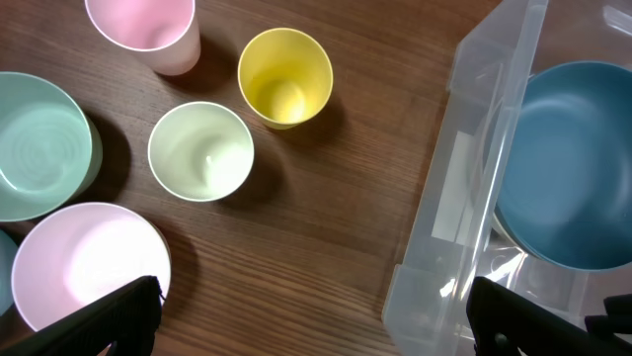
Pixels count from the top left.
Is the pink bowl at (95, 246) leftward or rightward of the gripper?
left

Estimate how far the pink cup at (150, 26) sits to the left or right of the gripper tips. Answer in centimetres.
left 16.5 centimetres

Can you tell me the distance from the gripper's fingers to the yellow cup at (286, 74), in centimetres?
approx. 27.2 centimetres

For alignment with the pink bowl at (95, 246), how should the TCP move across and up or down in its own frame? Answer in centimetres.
left 21.1 centimetres, down 12.0 centimetres

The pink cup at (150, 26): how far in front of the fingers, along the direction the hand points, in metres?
approx. 0.280 metres

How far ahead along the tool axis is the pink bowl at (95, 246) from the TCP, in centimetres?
approx. 17.3 centimetres

